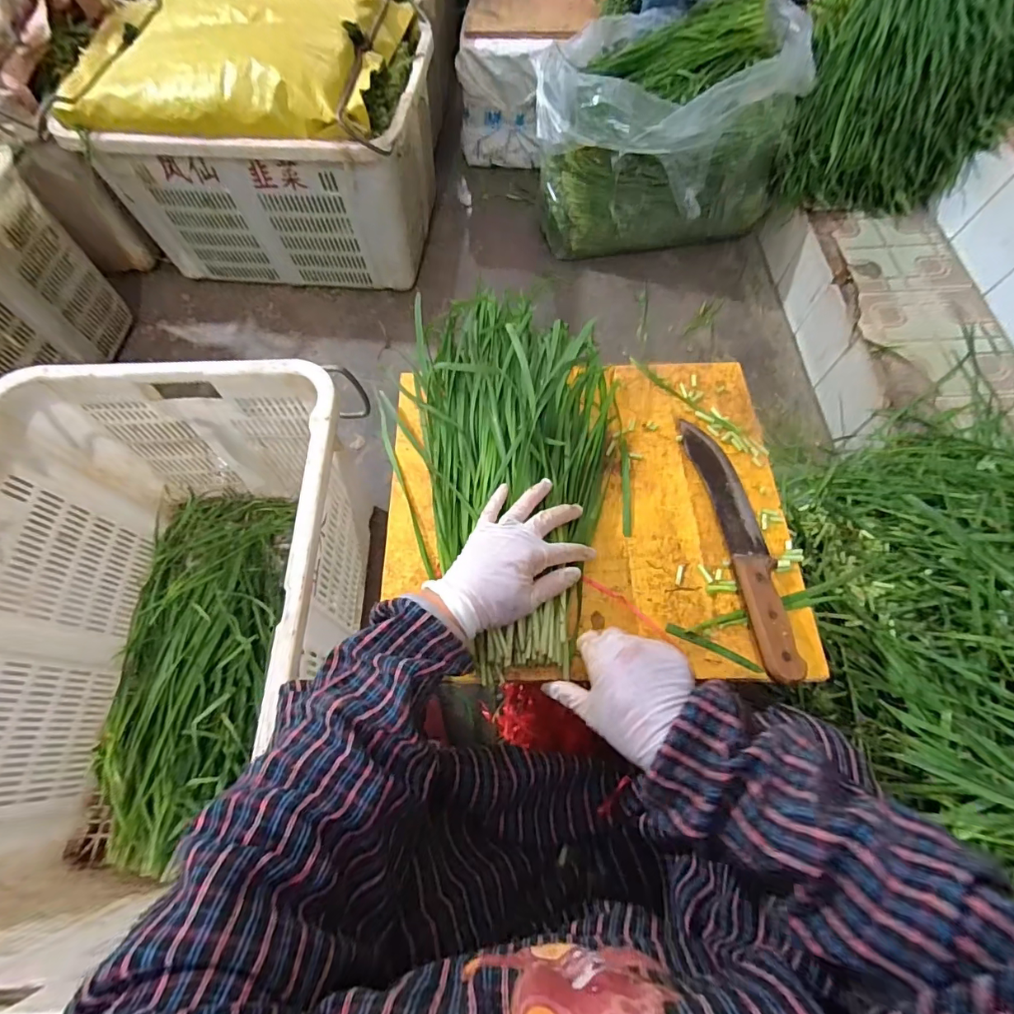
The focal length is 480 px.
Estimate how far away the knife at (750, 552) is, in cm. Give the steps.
Edge pixels: (698, 427), (792, 684)
Physical size across the view: about 27.0 cm
Size in pixels = sqrt((792 - 698)^2 + (684 - 427)^2) = 274 px
Distance from the camera = focal length * physical size / size in pixels = 480 * 27.0 / 274 = 47.3 cm
